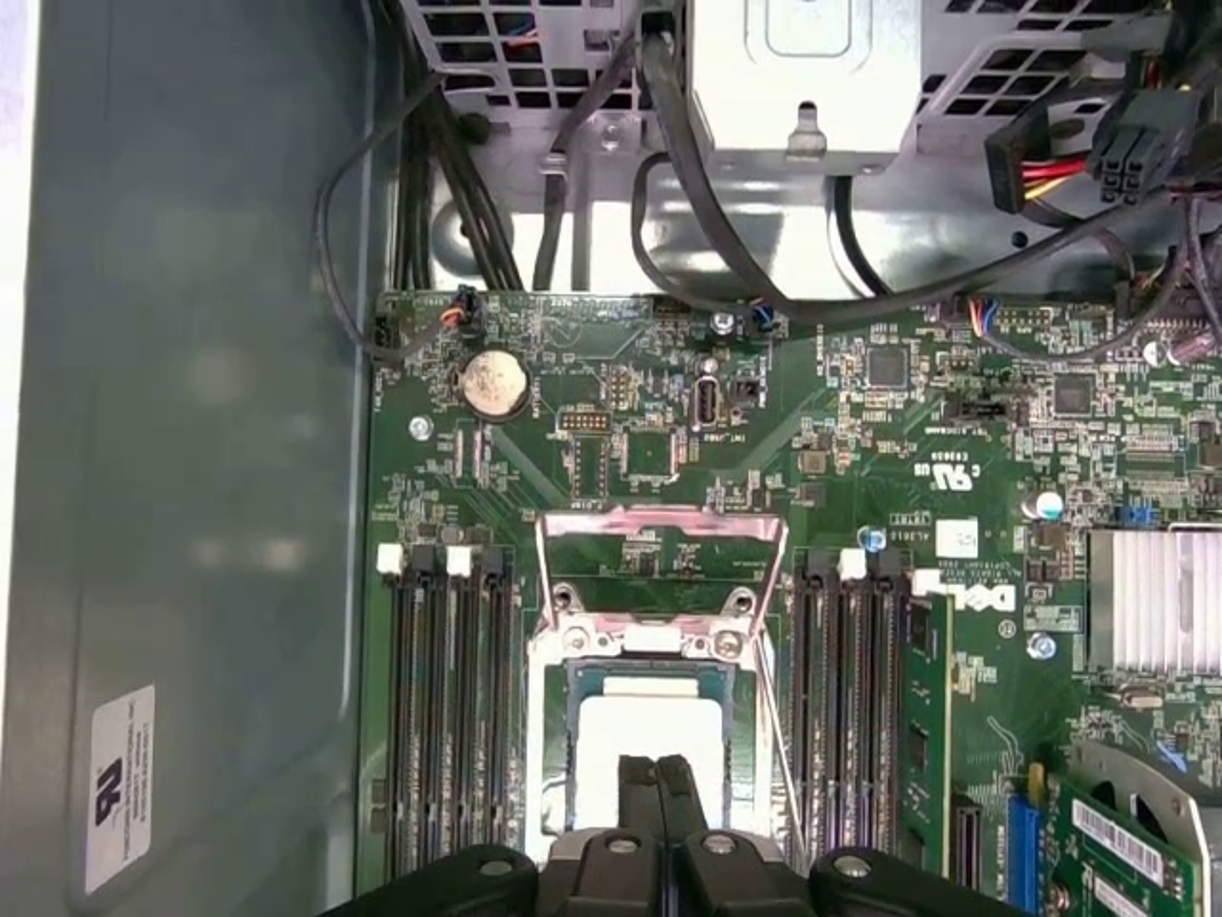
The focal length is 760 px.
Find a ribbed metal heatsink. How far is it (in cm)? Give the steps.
Position in the image: (1156, 604)
Edges: (1154, 530), (1154, 675)
Size in the image = 675 - 530 = 145 px
Actual size ~ 4.3 cm
Distance = focal length * actual size / size in the image = 760 * 4.3 / 145 = 22.5 cm
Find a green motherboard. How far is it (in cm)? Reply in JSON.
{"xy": [631, 461], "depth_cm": 23.7}
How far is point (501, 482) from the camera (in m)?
0.238
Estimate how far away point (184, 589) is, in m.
0.145
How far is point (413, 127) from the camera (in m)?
0.256
